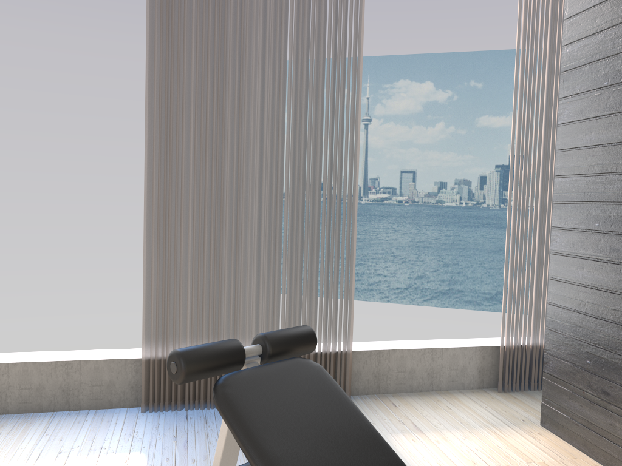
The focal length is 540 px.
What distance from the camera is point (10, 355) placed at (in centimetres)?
278

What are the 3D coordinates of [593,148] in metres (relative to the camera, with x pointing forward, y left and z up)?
(2.42, -1.27, 0.38)

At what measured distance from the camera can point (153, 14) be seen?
266 centimetres

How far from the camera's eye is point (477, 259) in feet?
101

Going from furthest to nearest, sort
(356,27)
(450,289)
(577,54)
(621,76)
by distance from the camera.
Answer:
1. (450,289)
2. (356,27)
3. (577,54)
4. (621,76)

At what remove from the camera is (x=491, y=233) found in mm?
30486

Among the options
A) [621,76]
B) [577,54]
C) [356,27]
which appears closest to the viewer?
[621,76]

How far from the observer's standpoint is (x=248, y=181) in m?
2.82

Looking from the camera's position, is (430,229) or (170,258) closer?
(170,258)

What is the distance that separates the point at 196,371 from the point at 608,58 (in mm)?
2189

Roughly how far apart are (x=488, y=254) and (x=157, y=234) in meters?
29.9

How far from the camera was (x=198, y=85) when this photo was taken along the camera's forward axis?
2707 mm

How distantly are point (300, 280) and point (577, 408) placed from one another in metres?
1.46

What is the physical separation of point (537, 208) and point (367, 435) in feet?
7.65

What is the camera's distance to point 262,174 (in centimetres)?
280

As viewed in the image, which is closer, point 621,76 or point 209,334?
point 621,76

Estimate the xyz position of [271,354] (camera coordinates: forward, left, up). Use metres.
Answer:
(1.41, 0.10, -0.32)

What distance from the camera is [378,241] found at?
32.4 metres

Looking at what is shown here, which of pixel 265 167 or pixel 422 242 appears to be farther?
pixel 422 242

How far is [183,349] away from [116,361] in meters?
1.71

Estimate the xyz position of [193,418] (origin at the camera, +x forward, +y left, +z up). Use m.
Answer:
(2.70, 0.59, -0.93)

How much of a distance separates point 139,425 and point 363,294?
101 ft

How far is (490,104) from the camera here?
99.0 ft
